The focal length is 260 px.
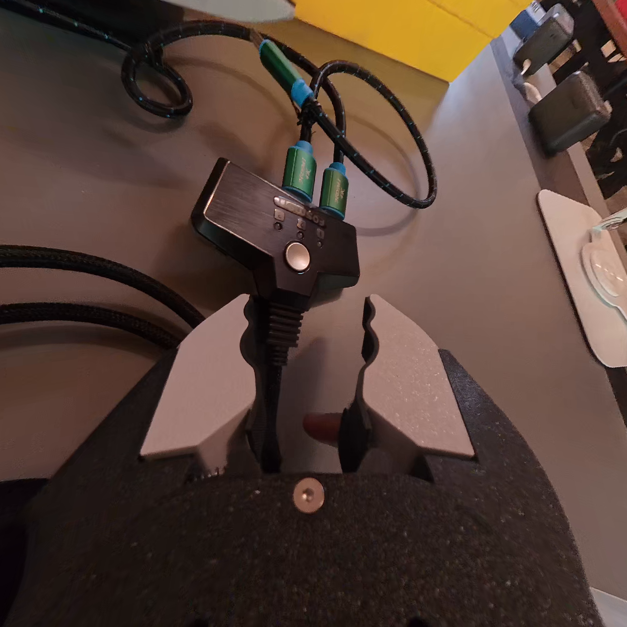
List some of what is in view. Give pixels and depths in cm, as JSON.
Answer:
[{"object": "black HDMI switch", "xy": [271, 224], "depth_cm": 12.8}, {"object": "grey table", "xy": [441, 305], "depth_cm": 21.2}, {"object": "yellow box", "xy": [390, 34], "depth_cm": 26.2}]

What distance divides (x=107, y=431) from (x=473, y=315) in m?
0.247

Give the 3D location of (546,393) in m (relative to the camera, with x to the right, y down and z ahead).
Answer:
(0.206, 0.071, 0.233)

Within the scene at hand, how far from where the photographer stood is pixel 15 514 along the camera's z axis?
86 mm

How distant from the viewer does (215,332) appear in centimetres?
9.8

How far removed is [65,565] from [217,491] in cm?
2.6

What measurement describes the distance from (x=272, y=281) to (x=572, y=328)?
1.100 ft

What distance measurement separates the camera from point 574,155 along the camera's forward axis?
43.3cm

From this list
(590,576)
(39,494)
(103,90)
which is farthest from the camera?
(590,576)

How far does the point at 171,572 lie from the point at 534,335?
0.313 metres

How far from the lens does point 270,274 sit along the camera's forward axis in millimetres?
128

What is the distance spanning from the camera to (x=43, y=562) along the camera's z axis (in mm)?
45

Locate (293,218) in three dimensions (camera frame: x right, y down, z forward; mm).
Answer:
(-11, -49, 136)

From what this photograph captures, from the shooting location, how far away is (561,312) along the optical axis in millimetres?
281

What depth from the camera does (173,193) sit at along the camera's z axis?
15.0 centimetres

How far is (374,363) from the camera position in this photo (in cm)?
8.6

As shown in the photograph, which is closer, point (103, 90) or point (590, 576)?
point (103, 90)

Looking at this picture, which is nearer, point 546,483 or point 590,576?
point 546,483
